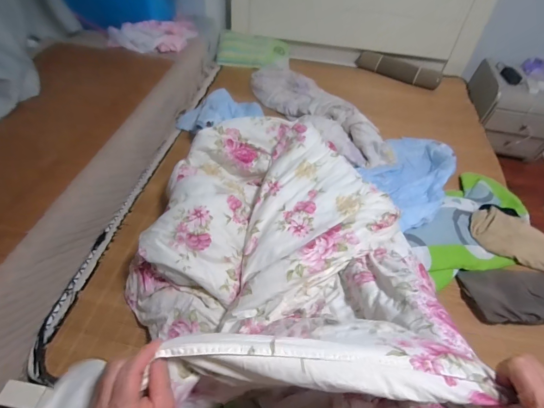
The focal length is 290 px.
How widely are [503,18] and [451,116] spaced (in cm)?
97.6

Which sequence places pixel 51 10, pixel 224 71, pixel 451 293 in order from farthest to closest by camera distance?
pixel 224 71, pixel 51 10, pixel 451 293

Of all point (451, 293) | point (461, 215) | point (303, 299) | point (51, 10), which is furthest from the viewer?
point (51, 10)

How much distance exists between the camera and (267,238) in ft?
2.628

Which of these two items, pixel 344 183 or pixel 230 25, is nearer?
pixel 344 183

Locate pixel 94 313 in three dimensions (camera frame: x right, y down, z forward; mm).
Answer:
(-515, 319, 840)

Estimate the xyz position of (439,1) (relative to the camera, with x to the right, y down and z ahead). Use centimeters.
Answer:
(91.5, -110.8, 158.2)

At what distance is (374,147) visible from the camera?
1230 millimetres

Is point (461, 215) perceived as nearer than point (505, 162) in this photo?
Yes

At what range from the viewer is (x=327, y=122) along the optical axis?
123.0cm

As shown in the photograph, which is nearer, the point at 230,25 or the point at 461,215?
the point at 461,215

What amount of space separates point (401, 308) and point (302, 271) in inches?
9.67

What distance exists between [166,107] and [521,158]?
6.596ft

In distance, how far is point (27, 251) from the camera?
65.5 centimetres

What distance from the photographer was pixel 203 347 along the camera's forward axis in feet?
1.002

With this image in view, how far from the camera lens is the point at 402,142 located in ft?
4.616

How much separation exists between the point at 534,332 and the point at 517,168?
1267mm

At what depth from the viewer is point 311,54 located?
72.54 inches

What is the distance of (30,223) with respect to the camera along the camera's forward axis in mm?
737

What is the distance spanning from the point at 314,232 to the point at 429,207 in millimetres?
474

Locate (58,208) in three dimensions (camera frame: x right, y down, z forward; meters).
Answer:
(-0.561, 0.013, 0.760)

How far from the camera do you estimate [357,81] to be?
175.6 centimetres

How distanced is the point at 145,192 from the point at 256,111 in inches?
25.57
